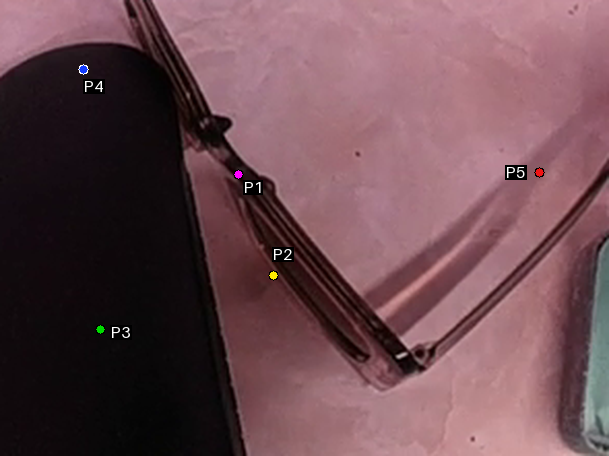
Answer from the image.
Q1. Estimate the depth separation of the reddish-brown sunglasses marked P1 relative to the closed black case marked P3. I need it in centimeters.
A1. 3.3

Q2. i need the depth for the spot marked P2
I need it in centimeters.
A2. 20.6

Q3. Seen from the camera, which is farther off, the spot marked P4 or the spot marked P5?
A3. spot marked P5

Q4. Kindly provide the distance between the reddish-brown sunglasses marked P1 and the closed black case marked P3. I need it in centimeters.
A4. 5.8

